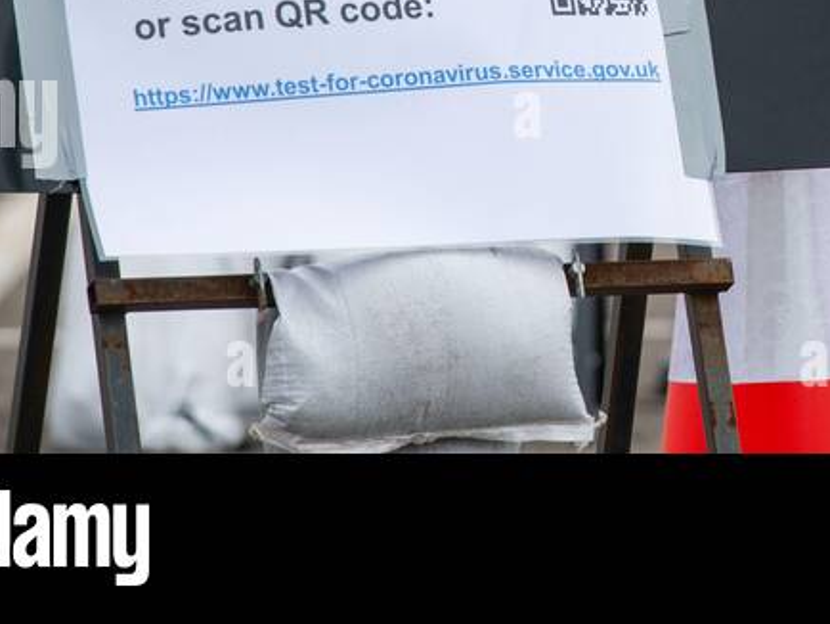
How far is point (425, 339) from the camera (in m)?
5.586
